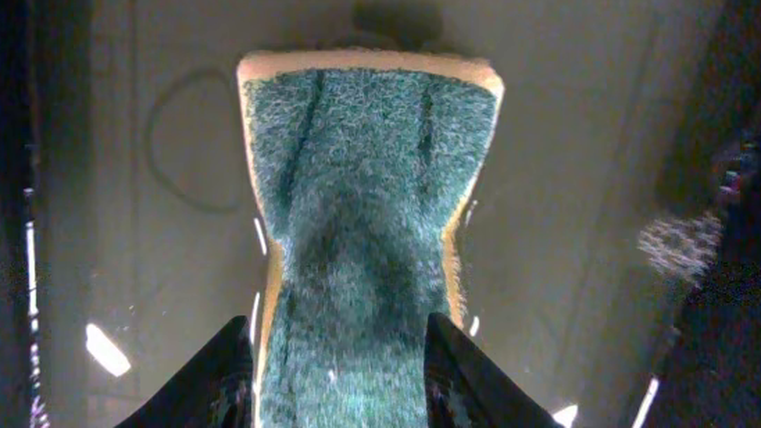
The sponge at (370, 121) is at a depth of 9 cm.
You point straight at the sponge at (370, 121) after moving 1 cm right and 4 cm up.
